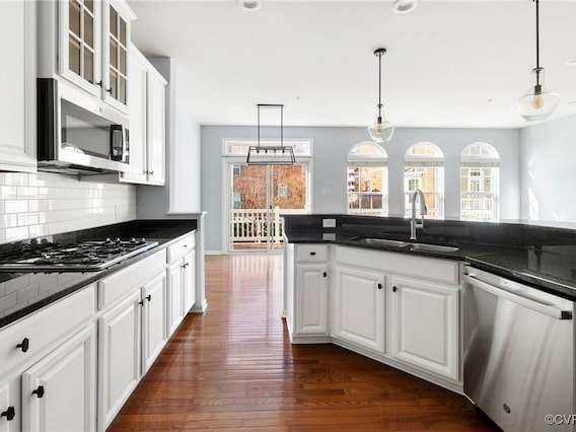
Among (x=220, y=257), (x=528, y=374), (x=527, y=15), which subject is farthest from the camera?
(x=220, y=257)

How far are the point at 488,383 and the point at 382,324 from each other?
723 mm

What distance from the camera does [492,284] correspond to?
5.65 ft

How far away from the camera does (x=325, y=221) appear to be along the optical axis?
3.53 m

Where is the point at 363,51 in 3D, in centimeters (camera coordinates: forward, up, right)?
(352, 172, 79)

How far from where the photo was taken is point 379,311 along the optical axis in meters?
2.37

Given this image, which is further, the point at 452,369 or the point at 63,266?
the point at 452,369

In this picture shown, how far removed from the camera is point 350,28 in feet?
9.99

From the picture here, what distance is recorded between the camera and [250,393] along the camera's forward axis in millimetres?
2091

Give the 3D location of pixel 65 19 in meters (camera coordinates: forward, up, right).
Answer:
(1.58, 0.93, -1.06)

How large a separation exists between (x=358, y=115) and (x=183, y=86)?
10.9ft

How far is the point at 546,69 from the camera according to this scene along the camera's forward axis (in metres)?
4.15

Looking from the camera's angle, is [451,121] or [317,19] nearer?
[317,19]

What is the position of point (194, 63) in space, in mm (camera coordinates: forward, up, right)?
(3800, 1736, -1069)

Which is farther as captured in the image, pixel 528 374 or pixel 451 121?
pixel 451 121

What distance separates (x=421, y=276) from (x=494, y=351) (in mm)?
565

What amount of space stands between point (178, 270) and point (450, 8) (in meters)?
3.13

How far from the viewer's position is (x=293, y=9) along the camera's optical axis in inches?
107

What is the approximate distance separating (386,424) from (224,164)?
6.15m

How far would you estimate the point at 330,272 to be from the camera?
8.97ft

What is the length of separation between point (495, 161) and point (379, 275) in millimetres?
6993

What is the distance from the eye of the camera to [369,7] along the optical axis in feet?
8.88

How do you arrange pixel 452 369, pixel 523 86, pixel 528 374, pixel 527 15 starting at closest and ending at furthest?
pixel 528 374
pixel 452 369
pixel 527 15
pixel 523 86
